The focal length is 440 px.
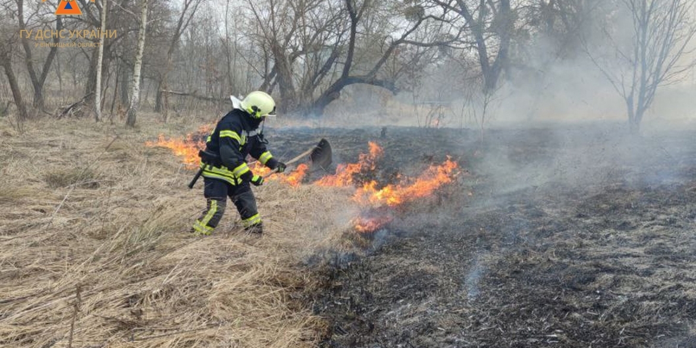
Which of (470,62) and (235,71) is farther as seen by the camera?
(235,71)

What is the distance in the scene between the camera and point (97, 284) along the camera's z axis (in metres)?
3.29

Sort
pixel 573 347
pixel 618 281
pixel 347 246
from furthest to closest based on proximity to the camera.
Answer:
1. pixel 347 246
2. pixel 618 281
3. pixel 573 347

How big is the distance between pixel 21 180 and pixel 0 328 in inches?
168

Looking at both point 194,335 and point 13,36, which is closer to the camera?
point 194,335

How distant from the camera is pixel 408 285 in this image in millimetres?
3732

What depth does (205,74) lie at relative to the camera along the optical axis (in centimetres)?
2019

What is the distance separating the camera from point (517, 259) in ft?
12.9

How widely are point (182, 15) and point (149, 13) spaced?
2.50 m

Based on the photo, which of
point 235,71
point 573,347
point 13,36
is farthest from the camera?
point 235,71

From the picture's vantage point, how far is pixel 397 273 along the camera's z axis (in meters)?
3.98

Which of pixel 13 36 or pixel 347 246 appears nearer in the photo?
pixel 347 246

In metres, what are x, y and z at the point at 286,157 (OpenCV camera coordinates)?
(-1.28, -0.33, 9.24)

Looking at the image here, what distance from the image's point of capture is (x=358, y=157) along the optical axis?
28.7ft

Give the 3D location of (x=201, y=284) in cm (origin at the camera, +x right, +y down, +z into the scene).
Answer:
(-115, 87, 349)

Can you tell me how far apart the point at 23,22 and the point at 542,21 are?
19316 millimetres

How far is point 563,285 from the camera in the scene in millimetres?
3328

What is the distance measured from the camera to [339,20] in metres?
19.3

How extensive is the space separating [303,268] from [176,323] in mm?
1506

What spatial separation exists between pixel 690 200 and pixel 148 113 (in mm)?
19961

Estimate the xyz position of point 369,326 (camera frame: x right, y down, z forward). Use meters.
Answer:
(0.16, 1.12, 3.24)

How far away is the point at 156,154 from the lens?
355 inches

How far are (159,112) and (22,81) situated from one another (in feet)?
42.7
